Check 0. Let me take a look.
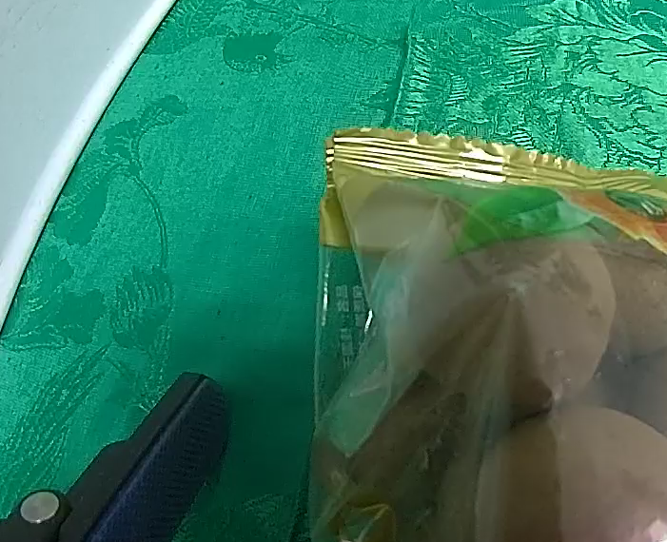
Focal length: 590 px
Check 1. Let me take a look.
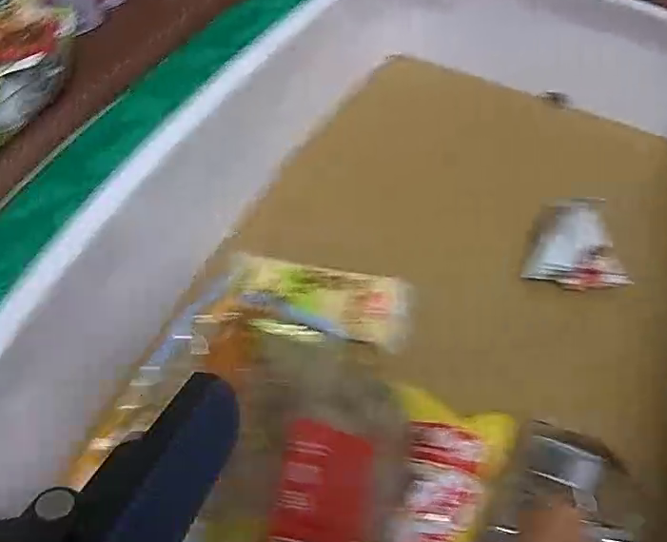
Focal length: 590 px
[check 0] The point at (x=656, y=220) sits 7.3cm from the camera.
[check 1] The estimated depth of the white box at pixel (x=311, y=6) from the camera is 35.9cm.
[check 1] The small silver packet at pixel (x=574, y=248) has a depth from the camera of 32.7cm.
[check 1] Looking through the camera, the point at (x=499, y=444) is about 26.6cm away.
